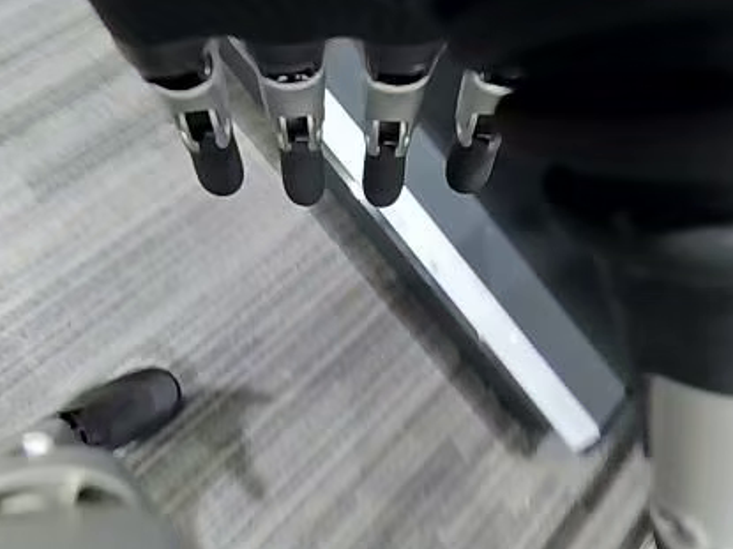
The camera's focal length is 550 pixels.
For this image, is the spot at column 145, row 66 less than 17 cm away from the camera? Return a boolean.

true

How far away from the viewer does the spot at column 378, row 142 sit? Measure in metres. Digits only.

0.152

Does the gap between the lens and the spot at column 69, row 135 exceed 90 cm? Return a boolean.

false

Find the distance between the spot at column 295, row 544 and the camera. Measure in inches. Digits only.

23.7

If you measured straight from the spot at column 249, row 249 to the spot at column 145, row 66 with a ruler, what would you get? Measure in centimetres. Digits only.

56.7

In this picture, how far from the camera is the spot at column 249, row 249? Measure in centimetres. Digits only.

66.9

